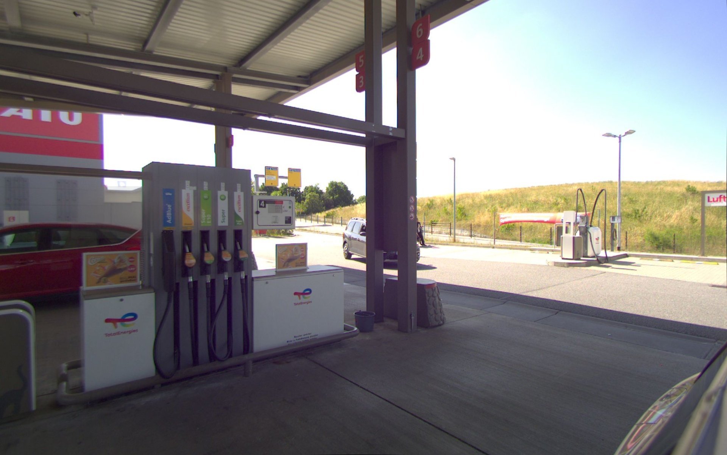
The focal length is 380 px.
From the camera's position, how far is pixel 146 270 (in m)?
3.50

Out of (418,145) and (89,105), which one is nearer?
(89,105)

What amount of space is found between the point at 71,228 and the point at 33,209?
26736 mm

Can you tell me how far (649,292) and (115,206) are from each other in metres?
9.71

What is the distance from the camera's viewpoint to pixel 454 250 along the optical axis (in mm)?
18793

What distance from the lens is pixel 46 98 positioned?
3.38 metres

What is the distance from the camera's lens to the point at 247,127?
454 centimetres

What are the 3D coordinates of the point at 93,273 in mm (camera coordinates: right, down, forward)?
(-2349, 433, 3335)

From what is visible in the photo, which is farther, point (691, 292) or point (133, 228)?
point (691, 292)

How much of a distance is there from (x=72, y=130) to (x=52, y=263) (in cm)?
2321

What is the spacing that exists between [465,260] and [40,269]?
503 inches

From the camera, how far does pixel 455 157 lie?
22801mm

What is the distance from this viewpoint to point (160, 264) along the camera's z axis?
341cm

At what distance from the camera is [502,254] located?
16.6 meters

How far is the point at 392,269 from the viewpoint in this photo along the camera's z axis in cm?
1183

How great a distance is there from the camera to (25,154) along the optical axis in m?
22.9

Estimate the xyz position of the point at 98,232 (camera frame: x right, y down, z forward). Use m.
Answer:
(-2.16, 0.07, 3.13)

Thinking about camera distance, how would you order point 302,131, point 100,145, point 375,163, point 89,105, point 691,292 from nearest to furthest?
point 89,105 < point 302,131 < point 375,163 < point 691,292 < point 100,145

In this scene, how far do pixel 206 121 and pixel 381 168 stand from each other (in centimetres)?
259

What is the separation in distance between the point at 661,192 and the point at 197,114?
2160 inches

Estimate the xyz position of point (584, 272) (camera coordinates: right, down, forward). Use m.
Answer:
(6.68, 1.40, 11.13)

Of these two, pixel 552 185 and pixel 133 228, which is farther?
pixel 552 185

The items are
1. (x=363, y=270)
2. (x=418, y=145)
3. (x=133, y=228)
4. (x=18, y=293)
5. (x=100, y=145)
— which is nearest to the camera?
(x=133, y=228)
